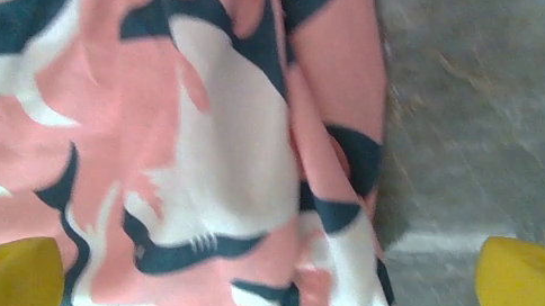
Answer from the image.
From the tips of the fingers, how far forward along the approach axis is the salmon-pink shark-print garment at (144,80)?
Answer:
7.2 centimeters in the pointing direction.
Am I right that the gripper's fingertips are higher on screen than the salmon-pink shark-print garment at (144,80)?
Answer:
No.
